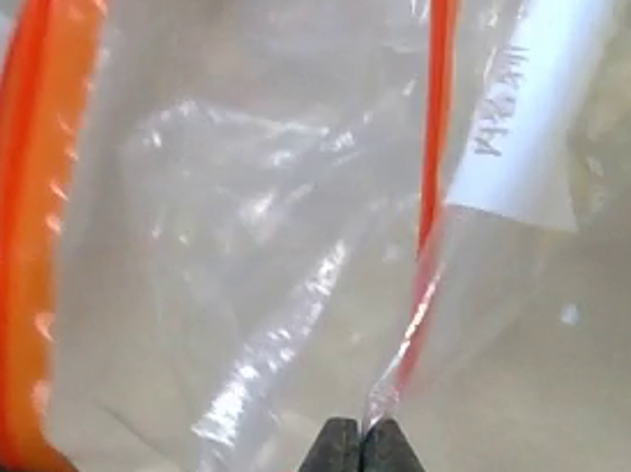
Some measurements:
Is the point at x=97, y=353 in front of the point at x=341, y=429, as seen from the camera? Nope
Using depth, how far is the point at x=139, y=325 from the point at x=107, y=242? About 42mm
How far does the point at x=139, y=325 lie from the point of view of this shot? About 387mm
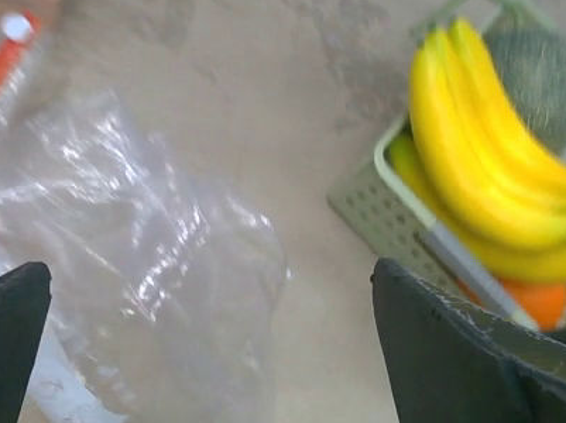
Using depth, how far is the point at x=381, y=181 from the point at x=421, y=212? About 33mm
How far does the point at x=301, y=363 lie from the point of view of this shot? About 392mm
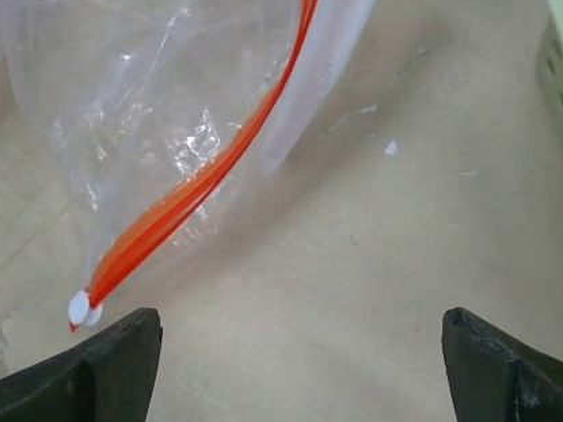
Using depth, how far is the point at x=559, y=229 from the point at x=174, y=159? About 186mm
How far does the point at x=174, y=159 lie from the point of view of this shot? About 279mm
